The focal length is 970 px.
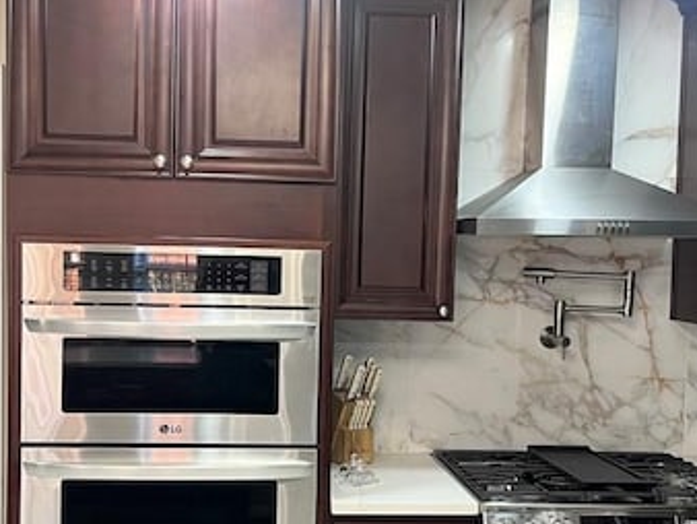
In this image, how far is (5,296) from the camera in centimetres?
274

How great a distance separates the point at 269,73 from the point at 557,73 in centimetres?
99

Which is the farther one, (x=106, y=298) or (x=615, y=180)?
(x=615, y=180)

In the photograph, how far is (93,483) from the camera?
2.43 meters

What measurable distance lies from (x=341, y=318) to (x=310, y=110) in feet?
2.12

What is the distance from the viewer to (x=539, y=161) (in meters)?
3.04

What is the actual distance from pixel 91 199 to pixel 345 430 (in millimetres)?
1055

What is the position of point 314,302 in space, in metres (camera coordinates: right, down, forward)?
(-0.09, 0.10, 2.51)

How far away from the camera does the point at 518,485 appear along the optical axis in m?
2.69

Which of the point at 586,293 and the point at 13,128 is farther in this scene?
the point at 586,293

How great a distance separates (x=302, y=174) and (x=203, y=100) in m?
0.32

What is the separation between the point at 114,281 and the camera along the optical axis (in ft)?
8.01

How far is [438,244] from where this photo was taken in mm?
2877

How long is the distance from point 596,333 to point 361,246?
36.6 inches

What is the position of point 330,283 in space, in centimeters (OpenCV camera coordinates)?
(-5, 6, 253)

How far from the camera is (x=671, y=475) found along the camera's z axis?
2893 mm

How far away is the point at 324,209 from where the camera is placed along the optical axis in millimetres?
2545

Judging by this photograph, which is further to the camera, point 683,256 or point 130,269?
point 683,256

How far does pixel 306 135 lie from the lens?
2541 mm

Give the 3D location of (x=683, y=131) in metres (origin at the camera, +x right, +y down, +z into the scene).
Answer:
(1.08, -0.42, 3.24)

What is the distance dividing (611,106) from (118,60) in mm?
1487
